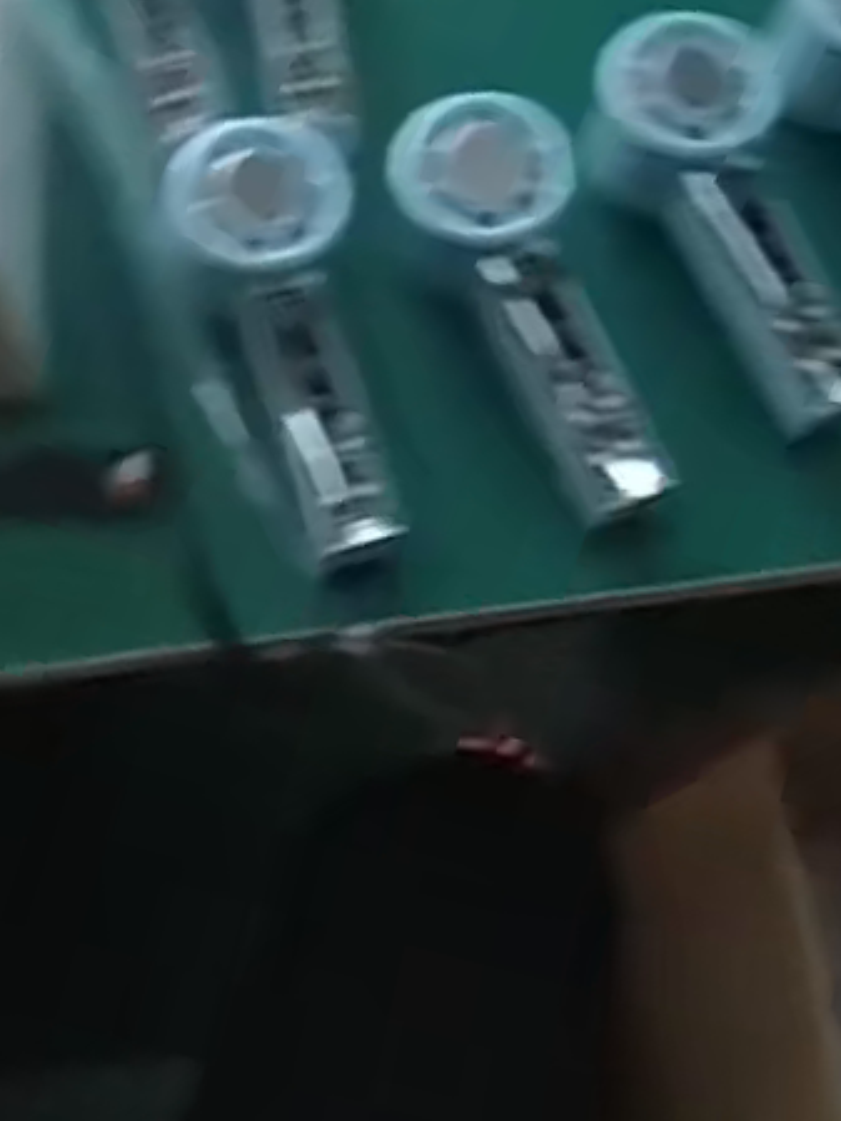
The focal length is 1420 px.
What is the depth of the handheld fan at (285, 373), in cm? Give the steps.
Edge pixels: (230, 120), (377, 556)
Actual span ~ 15.6 cm
Apparent span = sqrt((377 - 230)**2 + (556 - 120)**2) = 460 px
Depth = focal length * actual span / apparent span = 1420 * 15.6 / 460 = 48.2 cm
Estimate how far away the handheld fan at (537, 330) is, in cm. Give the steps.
Edge pixels: (446, 97), (637, 510)
Actual span ~ 15.8 cm
Apparent span = sqrt((637 - 446)**2 + (510 - 97)**2) = 455 px
Depth = focal length * actual span / apparent span = 1420 * 15.8 / 455 = 49.3 cm
